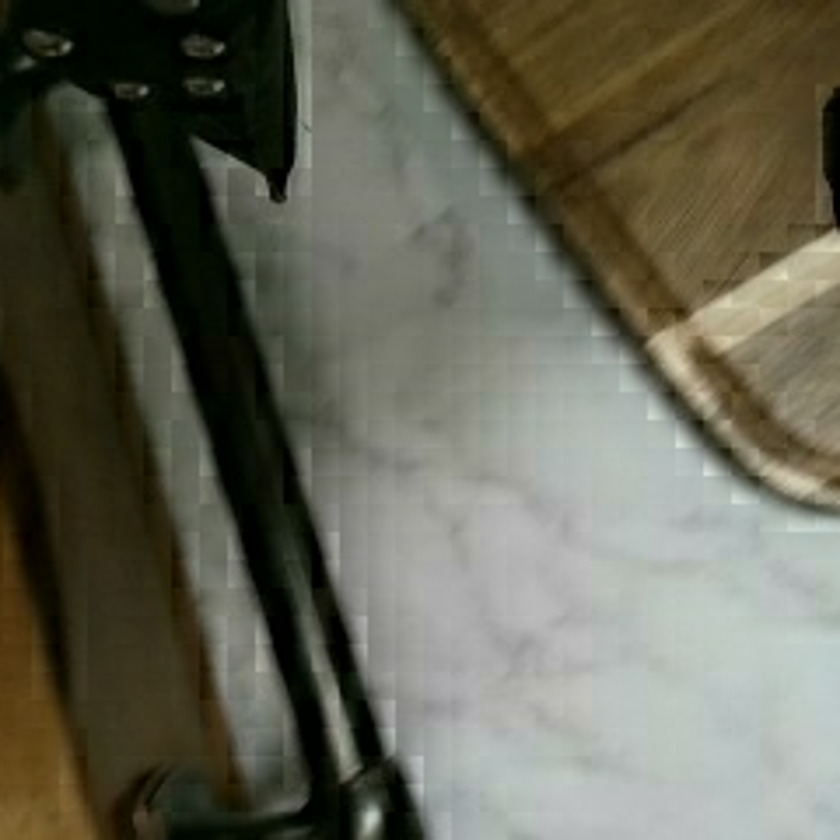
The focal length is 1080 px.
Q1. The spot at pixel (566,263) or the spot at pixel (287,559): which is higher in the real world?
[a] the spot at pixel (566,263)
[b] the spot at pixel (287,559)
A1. b

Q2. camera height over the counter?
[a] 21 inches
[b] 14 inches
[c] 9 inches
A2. b

